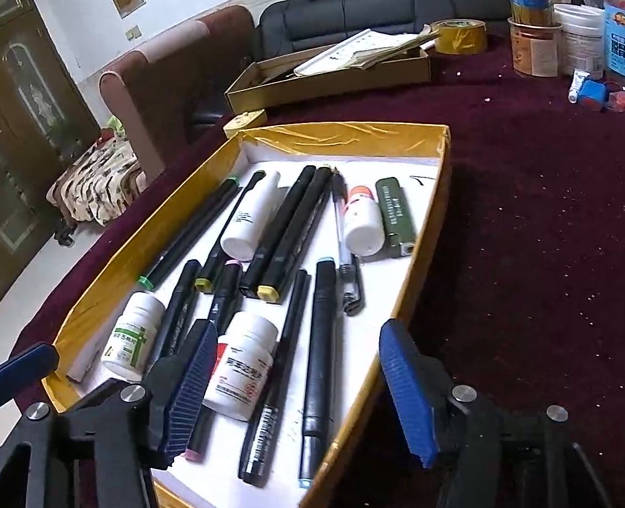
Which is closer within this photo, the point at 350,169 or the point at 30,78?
the point at 350,169

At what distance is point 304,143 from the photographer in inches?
12.92

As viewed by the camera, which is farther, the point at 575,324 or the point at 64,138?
the point at 64,138

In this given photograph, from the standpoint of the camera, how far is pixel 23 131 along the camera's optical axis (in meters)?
1.949

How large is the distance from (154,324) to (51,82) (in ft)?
10.704

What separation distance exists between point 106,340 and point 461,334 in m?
0.262

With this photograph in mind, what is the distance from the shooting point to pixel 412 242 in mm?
217

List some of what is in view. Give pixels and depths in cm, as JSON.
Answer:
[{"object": "green-label white bottle", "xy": [134, 336], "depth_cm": 20.1}, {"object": "green lighter", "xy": [395, 214], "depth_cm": 23.6}, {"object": "red-label white bottle", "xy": [242, 364], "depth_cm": 16.5}, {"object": "tape roll", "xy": [459, 33], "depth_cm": 45.5}, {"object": "shallow gold-rimmed tray", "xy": [431, 231], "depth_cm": 19.7}]

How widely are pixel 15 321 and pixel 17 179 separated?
3.920ft

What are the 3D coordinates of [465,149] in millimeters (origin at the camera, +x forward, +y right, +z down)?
(290, 146, -96)

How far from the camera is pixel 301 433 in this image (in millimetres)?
152

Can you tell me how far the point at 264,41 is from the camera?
1466 millimetres

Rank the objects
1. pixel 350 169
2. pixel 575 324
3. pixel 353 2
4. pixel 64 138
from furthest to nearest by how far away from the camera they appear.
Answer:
pixel 64 138 → pixel 353 2 → pixel 350 169 → pixel 575 324

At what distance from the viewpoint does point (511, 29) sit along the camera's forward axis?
1.131 ft

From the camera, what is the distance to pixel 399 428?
0.495ft

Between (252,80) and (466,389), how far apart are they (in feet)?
1.979

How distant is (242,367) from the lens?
0.165 metres

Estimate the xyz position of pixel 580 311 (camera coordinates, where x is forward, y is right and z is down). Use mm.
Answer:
(156, 161, 36)
